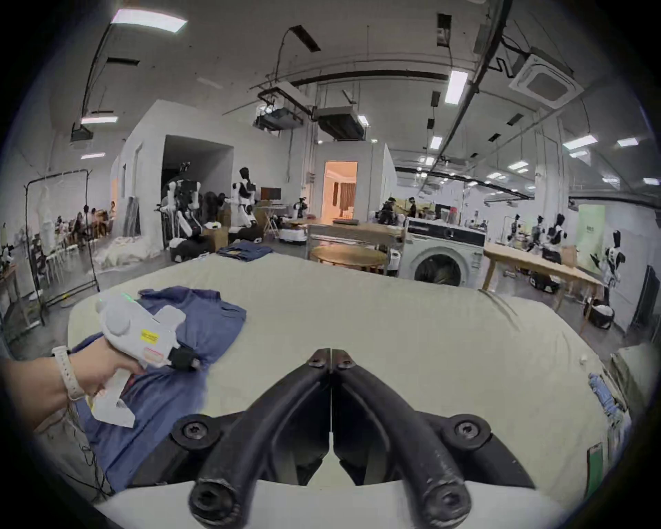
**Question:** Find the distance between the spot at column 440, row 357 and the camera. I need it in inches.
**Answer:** 15.4 in

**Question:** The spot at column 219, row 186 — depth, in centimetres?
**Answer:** 439.2 cm

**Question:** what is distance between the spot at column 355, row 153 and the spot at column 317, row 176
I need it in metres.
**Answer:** 1.473 m

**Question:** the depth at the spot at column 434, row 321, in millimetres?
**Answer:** 543 mm

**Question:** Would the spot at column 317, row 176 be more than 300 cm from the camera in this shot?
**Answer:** yes

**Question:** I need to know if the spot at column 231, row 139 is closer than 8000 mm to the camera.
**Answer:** yes

